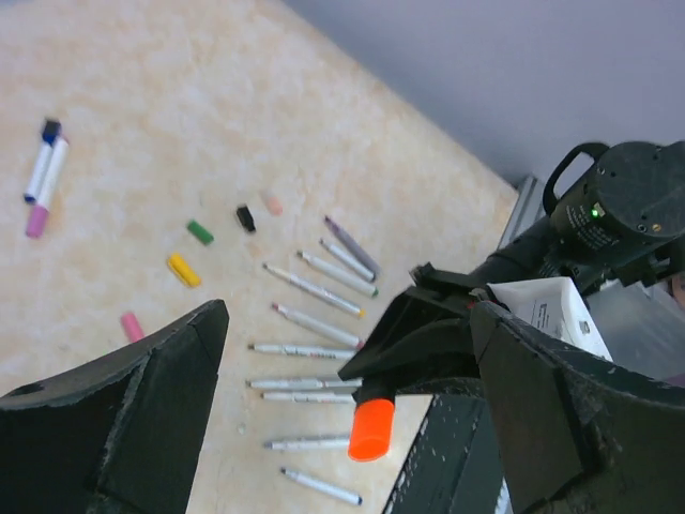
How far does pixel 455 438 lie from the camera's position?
48.5 cm

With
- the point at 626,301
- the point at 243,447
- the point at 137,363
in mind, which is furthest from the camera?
the point at 626,301

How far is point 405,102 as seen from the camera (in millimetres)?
745

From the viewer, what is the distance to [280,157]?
0.572 m

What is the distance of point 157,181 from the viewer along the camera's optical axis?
1.580ft

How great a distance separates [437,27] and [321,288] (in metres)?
0.493

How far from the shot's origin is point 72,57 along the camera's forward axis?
51.0 centimetres

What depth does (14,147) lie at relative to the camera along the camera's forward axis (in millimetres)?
433

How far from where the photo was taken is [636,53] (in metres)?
0.588

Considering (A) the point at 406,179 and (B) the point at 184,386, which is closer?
(B) the point at 184,386

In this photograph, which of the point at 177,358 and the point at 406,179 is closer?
the point at 177,358

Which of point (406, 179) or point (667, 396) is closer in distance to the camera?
point (667, 396)

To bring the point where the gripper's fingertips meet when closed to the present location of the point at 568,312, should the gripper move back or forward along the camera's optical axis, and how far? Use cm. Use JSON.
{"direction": "forward", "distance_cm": 3.9}

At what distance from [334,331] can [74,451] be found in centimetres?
41.5

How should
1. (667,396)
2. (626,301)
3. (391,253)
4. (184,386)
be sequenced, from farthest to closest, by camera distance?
1. (626,301)
2. (391,253)
3. (184,386)
4. (667,396)

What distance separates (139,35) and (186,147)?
194 millimetres

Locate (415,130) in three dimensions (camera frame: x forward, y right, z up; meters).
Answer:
(0.722, 0.117, 0.220)

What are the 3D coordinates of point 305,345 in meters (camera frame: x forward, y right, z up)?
(0.466, -0.047, -0.098)

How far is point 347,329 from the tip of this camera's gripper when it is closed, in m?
0.353

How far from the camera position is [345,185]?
597mm

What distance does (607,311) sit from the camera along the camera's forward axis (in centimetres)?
67.9

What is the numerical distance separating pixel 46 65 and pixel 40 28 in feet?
0.204

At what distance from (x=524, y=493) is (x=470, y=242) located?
0.571m

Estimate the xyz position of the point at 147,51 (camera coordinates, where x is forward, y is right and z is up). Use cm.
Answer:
(56.1, -27.2, 27.9)

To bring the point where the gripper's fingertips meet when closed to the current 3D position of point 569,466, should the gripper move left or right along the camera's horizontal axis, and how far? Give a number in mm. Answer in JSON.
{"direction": "right", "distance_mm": 43}

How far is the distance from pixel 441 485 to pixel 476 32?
0.655m

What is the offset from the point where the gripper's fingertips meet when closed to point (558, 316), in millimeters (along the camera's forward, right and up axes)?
(41, 95, -8)
